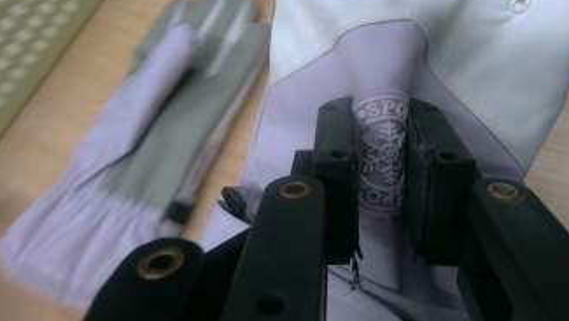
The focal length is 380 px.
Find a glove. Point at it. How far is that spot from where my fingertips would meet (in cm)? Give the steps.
Where the fingertips would meet: at (369, 135), depth ≈ 11.2 cm
Glove: at (116, 206), depth ≈ 24.0 cm
Ahead = object depth - fingertip depth = 24.0 - 11.2 = 12.8 cm
Right of the fingertips ≈ -15.0 cm
Down from the fingertips ≈ 5.2 cm
Total distance = √(ahead² + right² + down²) = √(12.8² + (-15.0)² + 5.2²) = 20.4 cm
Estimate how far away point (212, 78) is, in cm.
27.6
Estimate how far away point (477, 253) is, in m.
0.071
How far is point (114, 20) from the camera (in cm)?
36.7
